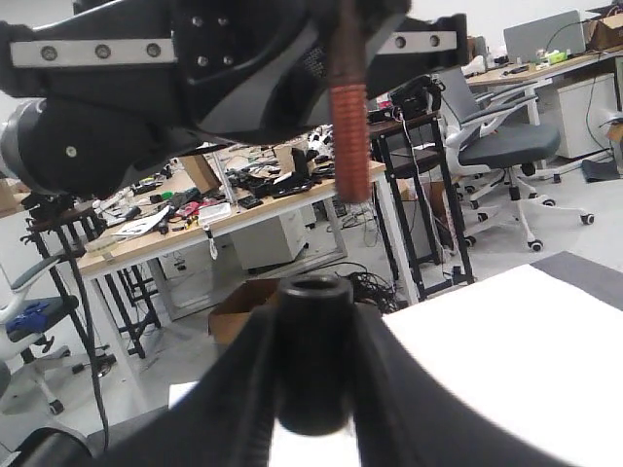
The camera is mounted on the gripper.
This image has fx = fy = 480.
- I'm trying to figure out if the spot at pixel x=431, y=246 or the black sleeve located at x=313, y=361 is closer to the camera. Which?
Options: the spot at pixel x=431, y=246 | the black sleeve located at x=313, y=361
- the black sleeve located at x=313, y=361
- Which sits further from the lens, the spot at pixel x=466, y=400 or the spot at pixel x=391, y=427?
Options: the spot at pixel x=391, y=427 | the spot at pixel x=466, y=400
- the spot at pixel x=466, y=400
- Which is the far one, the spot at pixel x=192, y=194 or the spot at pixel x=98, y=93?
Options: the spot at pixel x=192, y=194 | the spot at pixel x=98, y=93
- the spot at pixel x=192, y=194
